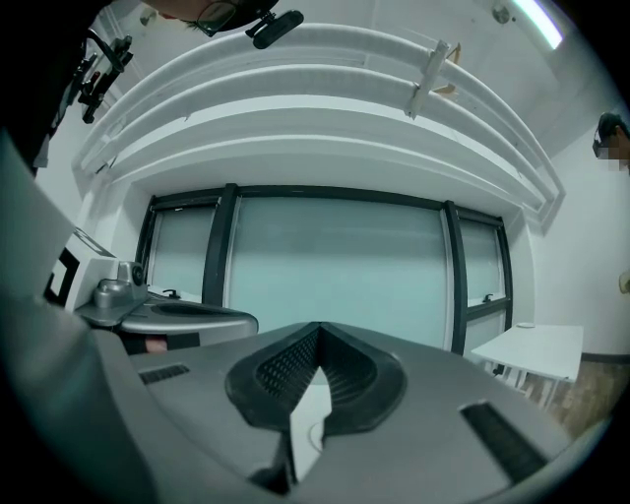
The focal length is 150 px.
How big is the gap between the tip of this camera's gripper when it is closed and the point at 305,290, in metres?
0.769

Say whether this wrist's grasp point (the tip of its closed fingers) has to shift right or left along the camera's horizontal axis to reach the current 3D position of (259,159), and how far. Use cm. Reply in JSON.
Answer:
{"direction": "left", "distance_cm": 30.1}

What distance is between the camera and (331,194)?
93.7cm

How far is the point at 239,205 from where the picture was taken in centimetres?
93.1

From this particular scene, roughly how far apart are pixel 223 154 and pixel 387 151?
35.45 inches

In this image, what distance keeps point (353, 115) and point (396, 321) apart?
1225mm

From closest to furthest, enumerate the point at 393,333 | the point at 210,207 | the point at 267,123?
the point at 267,123 → the point at 393,333 → the point at 210,207

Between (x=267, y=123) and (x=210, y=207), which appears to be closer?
(x=267, y=123)

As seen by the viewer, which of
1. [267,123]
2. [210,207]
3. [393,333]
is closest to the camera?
[267,123]

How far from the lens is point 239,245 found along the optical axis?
88.7cm

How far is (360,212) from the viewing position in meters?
0.959

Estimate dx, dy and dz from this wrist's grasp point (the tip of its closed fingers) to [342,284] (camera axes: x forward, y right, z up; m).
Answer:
(0.757, 0.152, -0.154)

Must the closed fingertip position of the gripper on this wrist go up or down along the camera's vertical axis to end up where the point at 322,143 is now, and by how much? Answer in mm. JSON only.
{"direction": "up", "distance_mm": 611}

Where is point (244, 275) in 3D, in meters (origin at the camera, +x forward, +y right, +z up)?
(0.853, -0.448, -0.154)

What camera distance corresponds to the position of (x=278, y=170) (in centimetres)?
78.3

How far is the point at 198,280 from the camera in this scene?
0.836m

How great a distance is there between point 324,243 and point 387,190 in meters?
0.566

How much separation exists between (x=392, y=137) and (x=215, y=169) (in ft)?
3.522

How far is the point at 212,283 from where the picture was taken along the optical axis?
738 millimetres

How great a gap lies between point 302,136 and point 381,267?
899 millimetres

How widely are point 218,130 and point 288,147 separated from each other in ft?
1.638

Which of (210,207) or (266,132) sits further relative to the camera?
(210,207)

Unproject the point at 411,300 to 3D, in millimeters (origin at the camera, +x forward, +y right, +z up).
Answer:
(856, 621, -333)

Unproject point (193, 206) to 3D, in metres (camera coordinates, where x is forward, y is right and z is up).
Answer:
(0.882, -0.911, 0.323)

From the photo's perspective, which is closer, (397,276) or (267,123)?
(267,123)

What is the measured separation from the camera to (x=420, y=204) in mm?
956

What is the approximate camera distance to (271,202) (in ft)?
3.122
